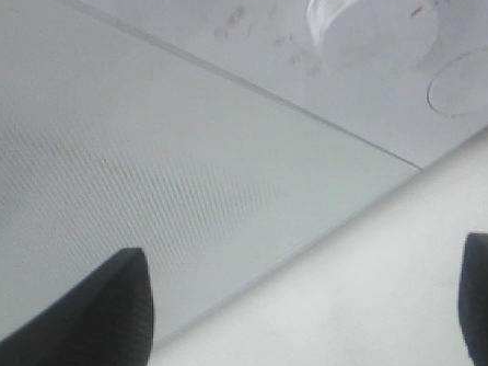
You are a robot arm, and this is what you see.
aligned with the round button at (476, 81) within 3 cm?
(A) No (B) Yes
(A)
